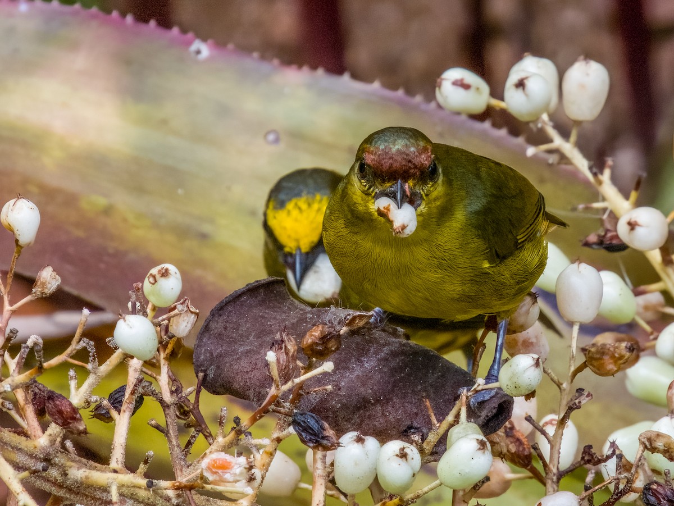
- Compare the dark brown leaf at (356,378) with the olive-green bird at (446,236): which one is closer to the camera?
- The dark brown leaf
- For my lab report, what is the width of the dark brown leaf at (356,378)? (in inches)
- 0.8 in
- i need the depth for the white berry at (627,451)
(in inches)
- 7.9 in
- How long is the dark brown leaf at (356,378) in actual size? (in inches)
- 2.2 in
